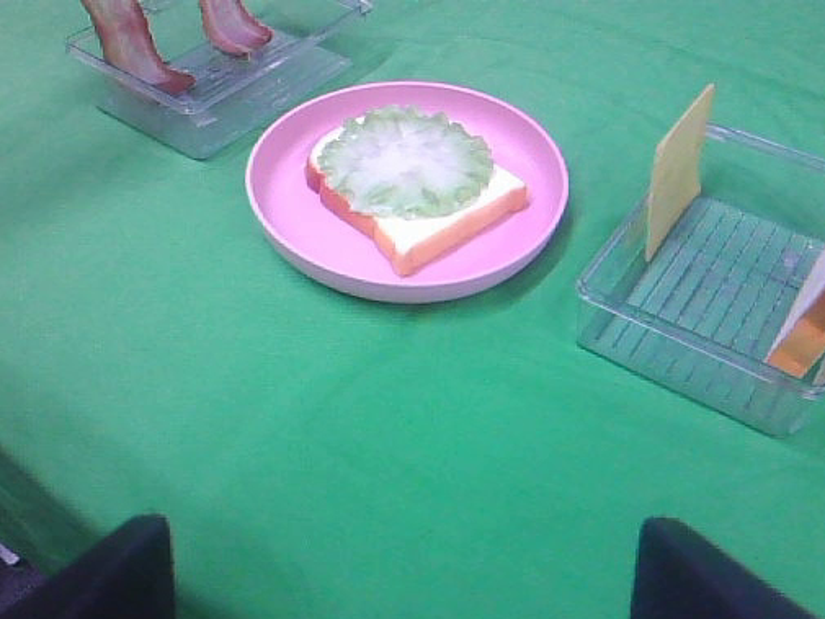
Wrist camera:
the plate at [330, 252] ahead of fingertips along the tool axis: 39 centimeters
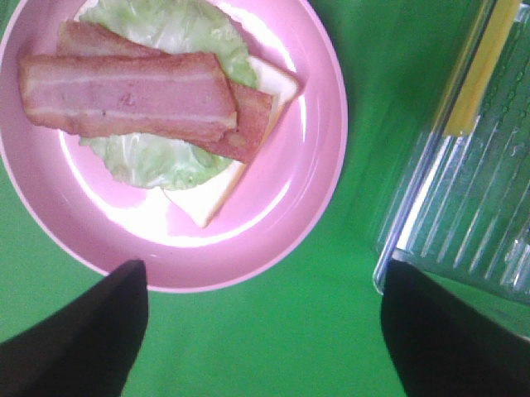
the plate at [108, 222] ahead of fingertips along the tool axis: 15 centimeters
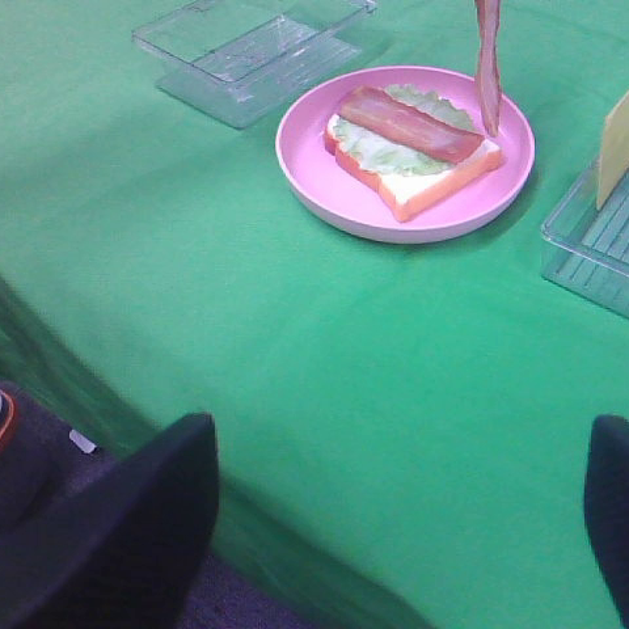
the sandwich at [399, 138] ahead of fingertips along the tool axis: 42 centimeters
